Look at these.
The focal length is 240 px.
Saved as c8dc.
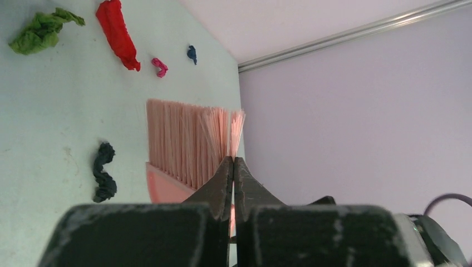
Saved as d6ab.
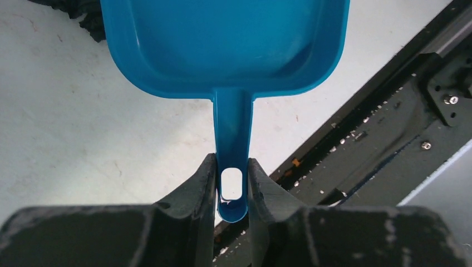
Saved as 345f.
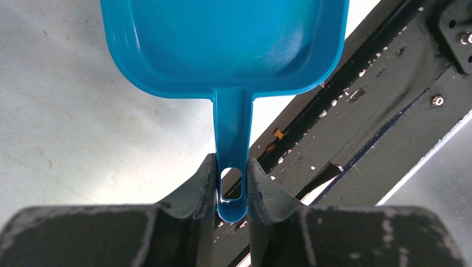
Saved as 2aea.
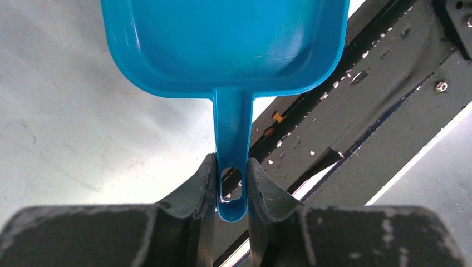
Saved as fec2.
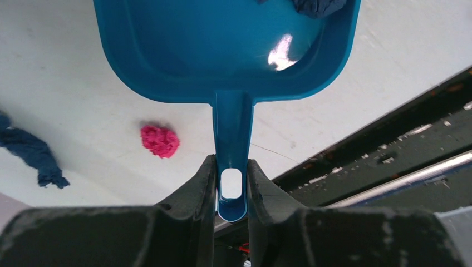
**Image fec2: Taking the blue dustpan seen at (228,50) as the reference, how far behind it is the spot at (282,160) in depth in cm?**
roughly 11.4 centimeters

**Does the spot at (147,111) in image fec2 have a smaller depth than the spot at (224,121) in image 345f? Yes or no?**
no

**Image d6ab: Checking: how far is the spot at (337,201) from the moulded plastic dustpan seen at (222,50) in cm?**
roughly 22.3 centimeters

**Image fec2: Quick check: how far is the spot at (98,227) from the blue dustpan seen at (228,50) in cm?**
roughly 11.6 centimeters

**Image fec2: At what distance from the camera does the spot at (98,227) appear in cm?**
roughly 3.2 centimeters

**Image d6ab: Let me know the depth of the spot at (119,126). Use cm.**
roughly 21.5 centimeters

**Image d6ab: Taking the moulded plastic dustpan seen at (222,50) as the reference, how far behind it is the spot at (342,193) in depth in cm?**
roughly 13.7 centimeters

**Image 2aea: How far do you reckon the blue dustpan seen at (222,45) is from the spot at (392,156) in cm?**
roughly 19.6 centimeters

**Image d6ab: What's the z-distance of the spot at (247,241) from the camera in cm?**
roughly 26.9 centimeters

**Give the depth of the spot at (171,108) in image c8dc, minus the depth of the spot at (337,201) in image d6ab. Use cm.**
-9.1 centimeters

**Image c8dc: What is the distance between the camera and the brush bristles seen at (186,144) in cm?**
roughly 17.4 centimeters

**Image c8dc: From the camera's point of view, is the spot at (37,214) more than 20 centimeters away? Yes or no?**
yes

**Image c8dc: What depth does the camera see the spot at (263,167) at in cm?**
roughly 87.8 centimeters

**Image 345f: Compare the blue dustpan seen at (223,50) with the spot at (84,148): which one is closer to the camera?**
the blue dustpan seen at (223,50)

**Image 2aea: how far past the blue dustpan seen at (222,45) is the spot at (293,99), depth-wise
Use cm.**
roughly 7.4 centimeters

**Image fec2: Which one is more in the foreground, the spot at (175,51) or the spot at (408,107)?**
the spot at (175,51)

